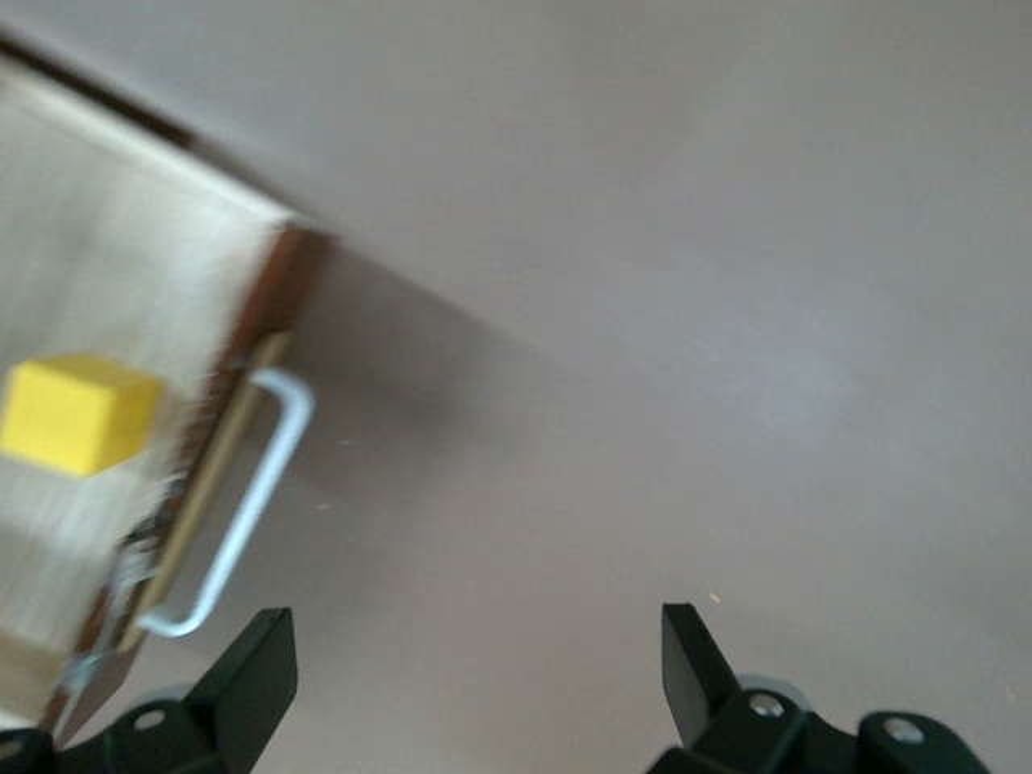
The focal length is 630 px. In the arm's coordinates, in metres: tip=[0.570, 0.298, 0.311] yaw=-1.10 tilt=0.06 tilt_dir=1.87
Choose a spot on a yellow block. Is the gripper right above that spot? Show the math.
Yellow block: pixel (76, 410)
Spot straight below the gripper: (525, 423)
Gap right in the image ≈ -0.220 m
Gap up in the image ≈ 0.036 m
Image right, in the arm's axes = (cos(yaw), sin(yaw)) = (cos(-1.10), sin(-1.10)) = (0.454, -0.891)
Image up, in the arm's axes = (-sin(yaw), cos(yaw)) = (0.891, 0.454)
Move = gap right × image right + gap up × image up = -0.220 × (0.454, -0.891) + 0.036 × (0.891, 0.454) = (-0.068, 0.212) m
New position = tip + move = (0.570, 0.298) + (-0.068, 0.212) = (0.502, 0.510) m
Length of the move = √((-0.068)² + 0.212²) = 0.223 m
Lined up (within 0.02 m)? 0.223 ≥ 0.02, so no
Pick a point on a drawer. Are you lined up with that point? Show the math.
Drawer: pixel (145, 262)
Spot straight below the gripper: (525, 423)
Gap right in the image ≈ -0.209 m
Gap up in the image ≈ 0.114 m
Image right, in the arm's axes = (cos(yaw), sin(yaw)) = (cos(-1.10), sin(-1.10)) = (0.454, -0.891)
Image up, in the arm's axes = (-sin(yaw), cos(yaw)) = (0.891, 0.454)
Move = gap right × image right + gap up × image up = -0.209 × (0.454, -0.891) + 0.114 × (0.891, 0.454) = (0.007, 0.238) m
New position = tip + move = (0.570, 0.298) + (0.007, 0.238) = (0.577, 0.536) m
Length of the move = √(0.007² + 0.238²) = 0.238 m
Lined up (within 0.02 m)? 0.238 ≥ 0.02, so no
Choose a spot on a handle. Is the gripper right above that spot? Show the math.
Handle: pixel (163, 621)
Spot straight below the gripper: (525, 423)
Gap right in the image ≈ -0.201 m
Gap up in the image ≈ -0.089 m
Image right, in the arm's axes = (cos(yaw), sin(yaw)) = (cos(-1.10), sin(-1.10)) = (0.454, -0.891)
Image up, in the arm's axes = (-sin(yaw), cos(yaw)) = (0.891, 0.454)
Move = gap right × image right + gap up × image up = -0.201 × (0.454, -0.891) + (-0.089) × (0.891, 0.454) = (-0.171, 0.139) m
New position = tip + move = (0.570, 0.298) + (-0.171, 0.139) = (0.399, 0.437) m
Length of the move = √((-0.171)² + 0.139²) = 0.220 m
Lined up (within 0.02 m)? 0.220 ≥ 0.02, so no
